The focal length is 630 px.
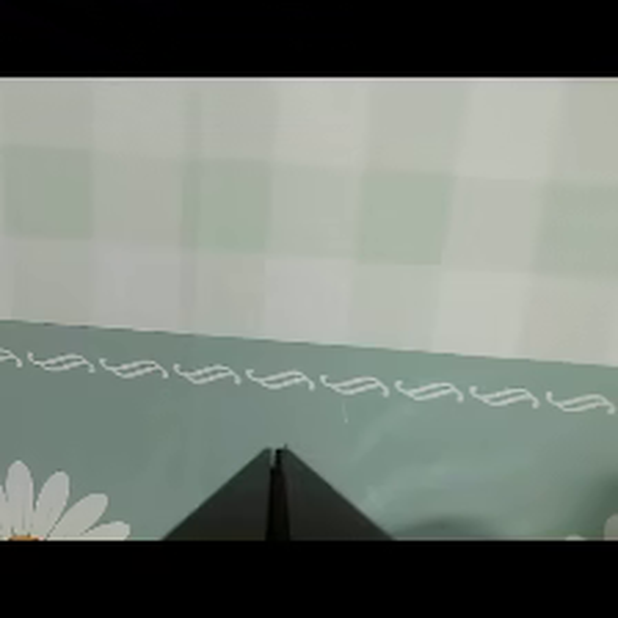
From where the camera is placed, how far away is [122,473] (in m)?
0.33

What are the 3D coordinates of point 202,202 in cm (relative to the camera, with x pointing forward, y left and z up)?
(29.6, 3.1, 6.6)

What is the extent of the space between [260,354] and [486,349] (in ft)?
0.36

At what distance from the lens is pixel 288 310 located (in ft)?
1.01

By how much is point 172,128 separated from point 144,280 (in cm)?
7.2

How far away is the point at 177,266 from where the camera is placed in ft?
1.00

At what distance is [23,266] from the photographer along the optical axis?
30.7 cm

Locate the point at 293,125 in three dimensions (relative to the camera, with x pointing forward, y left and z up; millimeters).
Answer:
(285, -11, 98)

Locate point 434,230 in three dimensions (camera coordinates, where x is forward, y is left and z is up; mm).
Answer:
(295, -78, 53)

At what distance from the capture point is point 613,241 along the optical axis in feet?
0.96

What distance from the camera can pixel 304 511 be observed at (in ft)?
0.48

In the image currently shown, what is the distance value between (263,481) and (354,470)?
17.0 cm

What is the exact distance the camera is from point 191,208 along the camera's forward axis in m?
0.30

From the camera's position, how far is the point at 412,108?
0.920 ft

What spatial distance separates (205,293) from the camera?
1.009ft

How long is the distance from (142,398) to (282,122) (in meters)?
0.15

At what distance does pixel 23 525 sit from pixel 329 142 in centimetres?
25.4

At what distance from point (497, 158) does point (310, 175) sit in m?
0.09
